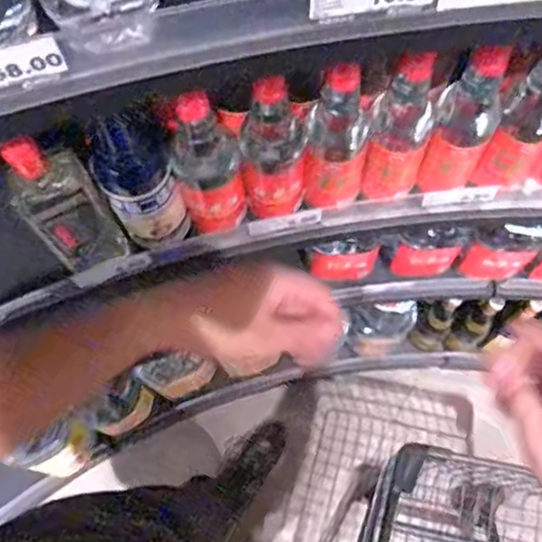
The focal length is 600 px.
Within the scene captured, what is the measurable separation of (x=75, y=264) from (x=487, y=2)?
19.88 inches

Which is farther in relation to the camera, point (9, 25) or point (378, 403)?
point (378, 403)

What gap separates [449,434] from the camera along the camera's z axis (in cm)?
140.0

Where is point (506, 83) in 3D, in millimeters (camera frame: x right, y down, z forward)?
(234, -186, 589)

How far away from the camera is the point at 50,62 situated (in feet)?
1.361

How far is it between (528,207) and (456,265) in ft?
0.797

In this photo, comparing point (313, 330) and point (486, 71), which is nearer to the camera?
point (313, 330)

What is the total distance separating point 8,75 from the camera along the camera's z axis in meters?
0.417

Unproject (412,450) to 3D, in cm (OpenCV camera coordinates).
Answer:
(17.7, 22.3, 73.4)

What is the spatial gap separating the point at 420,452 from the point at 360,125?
401mm

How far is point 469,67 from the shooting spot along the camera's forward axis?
571 millimetres

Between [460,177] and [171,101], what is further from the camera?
[460,177]

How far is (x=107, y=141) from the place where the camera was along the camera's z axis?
1.856 ft

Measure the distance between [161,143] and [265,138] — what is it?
105 mm

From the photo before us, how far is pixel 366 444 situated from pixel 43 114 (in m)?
1.115

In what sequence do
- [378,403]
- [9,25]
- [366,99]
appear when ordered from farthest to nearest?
[378,403], [366,99], [9,25]

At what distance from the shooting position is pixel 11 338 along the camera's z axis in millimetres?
702

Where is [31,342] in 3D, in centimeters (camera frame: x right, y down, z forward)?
(-27.9, 8.4, 72.1)

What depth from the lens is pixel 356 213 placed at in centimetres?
74.1

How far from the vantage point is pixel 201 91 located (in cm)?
55.7

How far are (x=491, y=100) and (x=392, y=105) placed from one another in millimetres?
102

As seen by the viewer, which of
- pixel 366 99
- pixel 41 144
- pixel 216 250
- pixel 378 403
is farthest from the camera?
pixel 378 403

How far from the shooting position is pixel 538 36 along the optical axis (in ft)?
1.793
